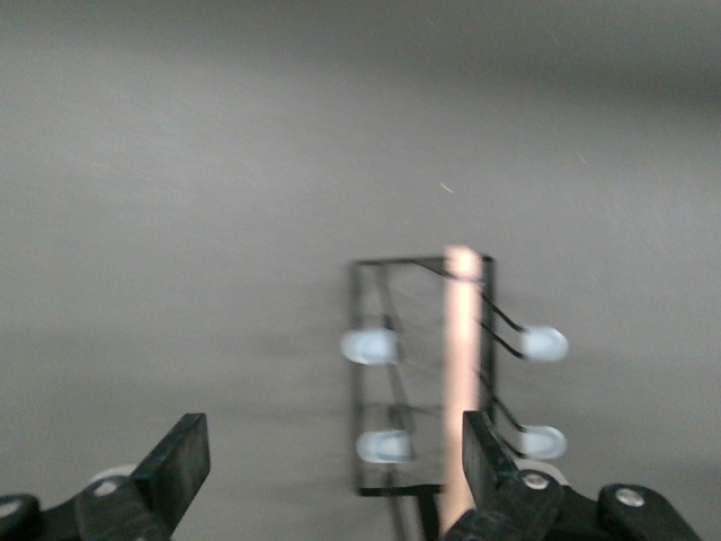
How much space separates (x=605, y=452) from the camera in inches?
16.80

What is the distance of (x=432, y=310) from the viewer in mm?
417

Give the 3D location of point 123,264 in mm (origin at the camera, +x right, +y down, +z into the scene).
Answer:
(-230, -11, 415)

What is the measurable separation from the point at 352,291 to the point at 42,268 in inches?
11.75

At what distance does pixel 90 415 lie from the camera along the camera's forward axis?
424 millimetres

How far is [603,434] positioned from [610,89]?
331 millimetres

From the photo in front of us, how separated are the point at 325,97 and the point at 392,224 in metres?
0.134

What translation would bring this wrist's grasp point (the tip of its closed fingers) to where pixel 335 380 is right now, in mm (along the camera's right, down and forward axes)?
(-18, 39, 258)

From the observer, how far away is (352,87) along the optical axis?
40.6 cm

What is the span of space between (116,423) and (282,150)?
1.018ft

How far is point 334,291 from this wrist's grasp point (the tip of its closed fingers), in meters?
0.258

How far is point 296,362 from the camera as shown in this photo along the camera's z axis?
0.421 meters

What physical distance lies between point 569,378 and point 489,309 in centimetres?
10.5

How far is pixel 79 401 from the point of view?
1.388ft

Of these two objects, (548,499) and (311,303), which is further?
(311,303)

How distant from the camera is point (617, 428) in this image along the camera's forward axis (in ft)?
1.396

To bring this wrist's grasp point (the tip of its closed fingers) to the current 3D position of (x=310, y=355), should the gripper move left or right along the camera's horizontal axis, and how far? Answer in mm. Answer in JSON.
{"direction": "left", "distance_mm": 41}

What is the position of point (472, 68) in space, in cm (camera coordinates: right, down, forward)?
(10.1, -19.3, 40.5)

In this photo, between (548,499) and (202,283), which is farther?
(202,283)

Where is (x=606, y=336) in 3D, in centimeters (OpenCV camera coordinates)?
(23.5, 5.9, 42.0)

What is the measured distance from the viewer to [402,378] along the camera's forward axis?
16.53 inches

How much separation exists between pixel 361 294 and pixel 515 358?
6.37 inches

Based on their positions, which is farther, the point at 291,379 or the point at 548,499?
the point at 291,379

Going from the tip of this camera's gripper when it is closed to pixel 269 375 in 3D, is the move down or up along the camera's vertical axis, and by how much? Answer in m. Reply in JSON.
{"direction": "down", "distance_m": 0.035}

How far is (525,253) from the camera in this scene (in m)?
0.415
